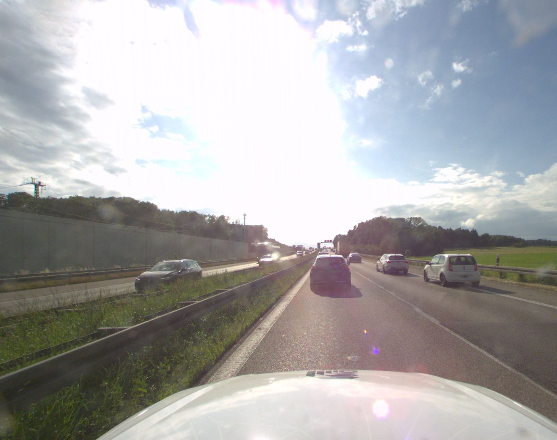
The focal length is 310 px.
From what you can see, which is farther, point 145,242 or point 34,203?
point 34,203

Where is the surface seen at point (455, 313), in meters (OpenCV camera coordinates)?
(4.41, 2.27, 7.09)

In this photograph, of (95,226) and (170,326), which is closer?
(170,326)

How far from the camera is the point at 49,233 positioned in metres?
32.2

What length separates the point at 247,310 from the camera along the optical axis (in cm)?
760

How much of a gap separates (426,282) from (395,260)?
20.7 ft

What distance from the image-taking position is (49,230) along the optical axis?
32.2 metres

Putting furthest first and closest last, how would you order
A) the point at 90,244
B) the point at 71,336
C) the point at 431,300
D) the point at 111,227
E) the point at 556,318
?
1. the point at 111,227
2. the point at 90,244
3. the point at 431,300
4. the point at 556,318
5. the point at 71,336

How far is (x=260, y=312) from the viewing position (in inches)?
303

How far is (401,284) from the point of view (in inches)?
561

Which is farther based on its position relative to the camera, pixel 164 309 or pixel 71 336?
pixel 164 309

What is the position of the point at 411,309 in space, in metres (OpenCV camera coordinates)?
(3.52, 2.32, 7.68)

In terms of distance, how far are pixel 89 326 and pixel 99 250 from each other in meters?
37.5

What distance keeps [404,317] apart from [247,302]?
411 cm

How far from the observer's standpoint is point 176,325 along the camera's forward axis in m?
4.74

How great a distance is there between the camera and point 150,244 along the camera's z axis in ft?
159

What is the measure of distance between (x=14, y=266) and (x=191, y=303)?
29.8 metres

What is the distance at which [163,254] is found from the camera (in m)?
51.7

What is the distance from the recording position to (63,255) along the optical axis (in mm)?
33391

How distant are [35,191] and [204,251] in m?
27.6

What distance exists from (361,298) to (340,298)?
711mm

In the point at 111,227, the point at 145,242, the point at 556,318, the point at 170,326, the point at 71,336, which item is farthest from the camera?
the point at 145,242

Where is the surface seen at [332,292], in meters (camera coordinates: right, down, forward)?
(2.14, 2.76, 11.78)
